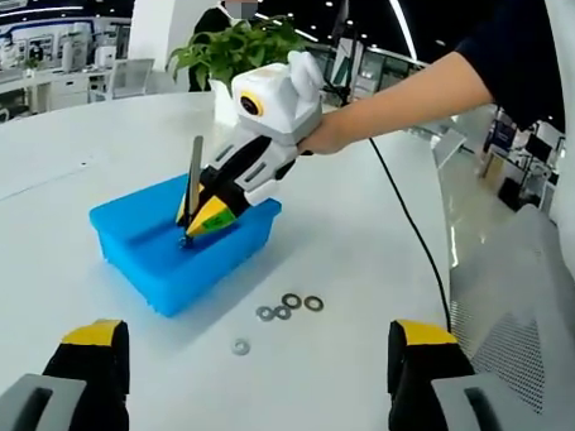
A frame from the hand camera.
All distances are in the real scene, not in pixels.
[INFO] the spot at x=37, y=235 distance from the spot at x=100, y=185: 5.6 in
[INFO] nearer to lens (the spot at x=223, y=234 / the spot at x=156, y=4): The spot at x=223, y=234
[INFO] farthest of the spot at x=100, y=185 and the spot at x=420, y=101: The spot at x=100, y=185
